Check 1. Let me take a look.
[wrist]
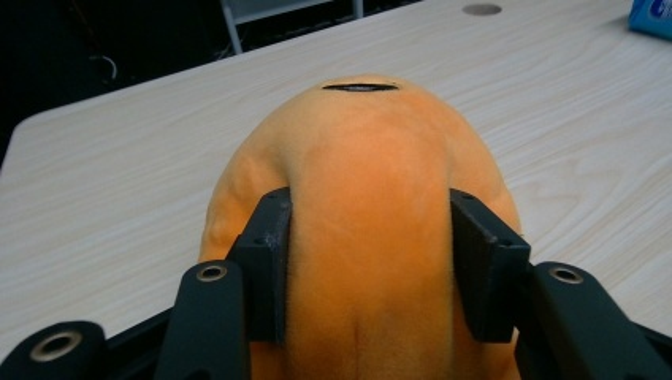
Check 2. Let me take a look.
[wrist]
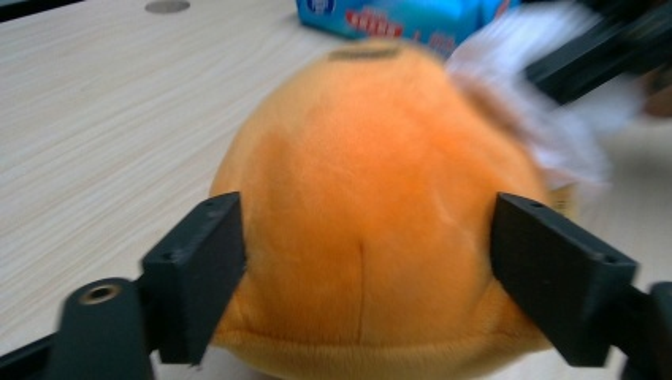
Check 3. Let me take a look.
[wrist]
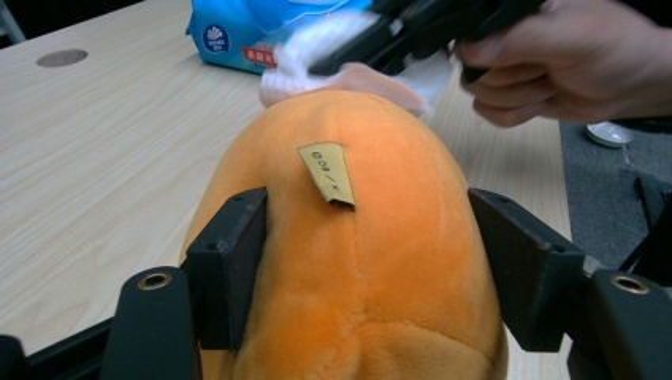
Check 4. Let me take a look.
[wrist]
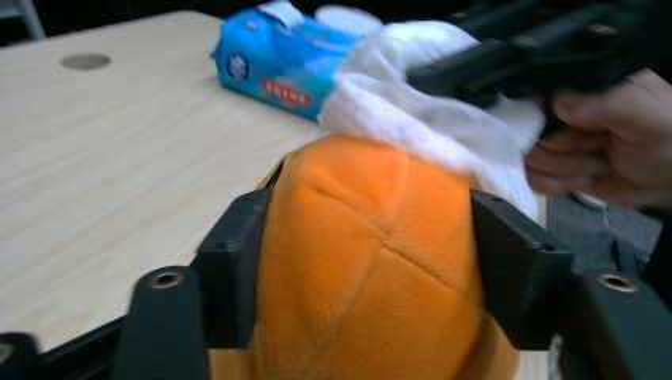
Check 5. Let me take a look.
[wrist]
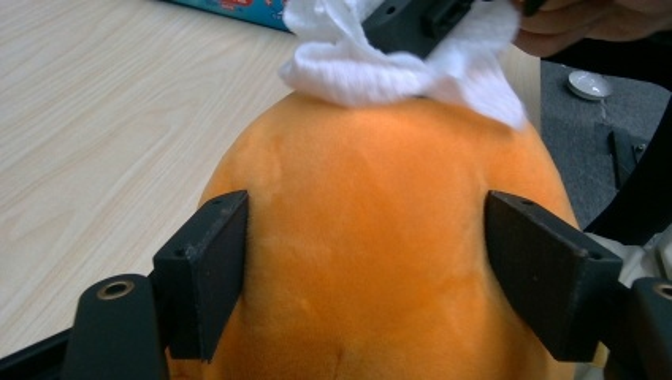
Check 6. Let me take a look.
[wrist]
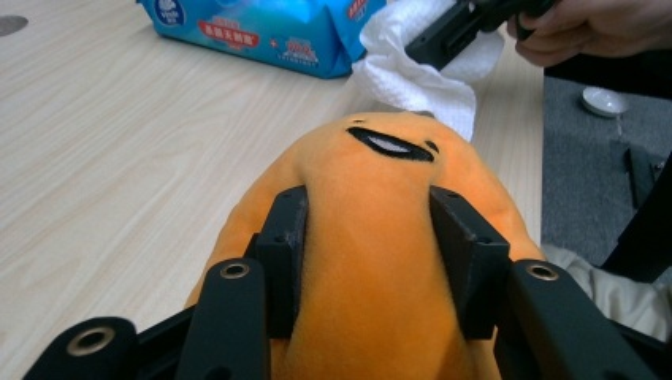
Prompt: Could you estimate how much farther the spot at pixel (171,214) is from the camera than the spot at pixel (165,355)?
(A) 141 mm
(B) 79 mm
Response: A

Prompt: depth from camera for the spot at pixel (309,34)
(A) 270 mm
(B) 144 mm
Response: A

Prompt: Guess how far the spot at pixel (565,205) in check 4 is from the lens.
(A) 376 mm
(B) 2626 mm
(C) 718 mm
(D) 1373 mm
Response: D

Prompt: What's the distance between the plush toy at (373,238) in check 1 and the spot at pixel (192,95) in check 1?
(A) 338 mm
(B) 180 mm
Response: A

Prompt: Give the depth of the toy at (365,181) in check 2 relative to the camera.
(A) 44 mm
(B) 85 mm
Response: B

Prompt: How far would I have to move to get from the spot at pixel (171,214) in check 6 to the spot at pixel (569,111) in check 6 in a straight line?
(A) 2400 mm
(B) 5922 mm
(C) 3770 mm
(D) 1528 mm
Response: D

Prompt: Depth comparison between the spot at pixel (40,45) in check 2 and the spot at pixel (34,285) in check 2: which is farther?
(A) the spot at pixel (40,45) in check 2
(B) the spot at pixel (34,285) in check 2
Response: A

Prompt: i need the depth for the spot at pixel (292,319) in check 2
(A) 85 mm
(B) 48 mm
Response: A

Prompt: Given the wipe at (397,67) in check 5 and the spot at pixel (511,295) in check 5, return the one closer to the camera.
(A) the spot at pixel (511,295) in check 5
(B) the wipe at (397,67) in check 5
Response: A

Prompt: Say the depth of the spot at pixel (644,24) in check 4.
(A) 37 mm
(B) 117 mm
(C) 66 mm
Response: B

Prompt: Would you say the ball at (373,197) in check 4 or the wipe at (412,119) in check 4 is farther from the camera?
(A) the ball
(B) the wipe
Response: B

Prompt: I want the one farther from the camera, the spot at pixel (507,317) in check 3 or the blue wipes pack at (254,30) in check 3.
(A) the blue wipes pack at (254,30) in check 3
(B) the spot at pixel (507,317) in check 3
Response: A

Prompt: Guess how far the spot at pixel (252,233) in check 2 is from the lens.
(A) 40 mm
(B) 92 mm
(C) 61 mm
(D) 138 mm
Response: B

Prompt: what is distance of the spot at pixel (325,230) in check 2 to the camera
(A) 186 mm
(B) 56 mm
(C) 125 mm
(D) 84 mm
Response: D

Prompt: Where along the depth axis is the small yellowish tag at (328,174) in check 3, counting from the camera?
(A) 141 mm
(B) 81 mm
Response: B

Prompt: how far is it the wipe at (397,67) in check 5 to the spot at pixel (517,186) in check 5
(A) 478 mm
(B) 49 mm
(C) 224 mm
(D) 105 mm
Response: B

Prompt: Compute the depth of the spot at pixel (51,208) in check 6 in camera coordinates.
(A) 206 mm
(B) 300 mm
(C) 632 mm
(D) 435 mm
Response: A

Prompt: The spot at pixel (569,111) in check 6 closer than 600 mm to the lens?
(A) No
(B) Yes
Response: A

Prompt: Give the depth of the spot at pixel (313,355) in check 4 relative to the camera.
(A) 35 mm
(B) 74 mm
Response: B

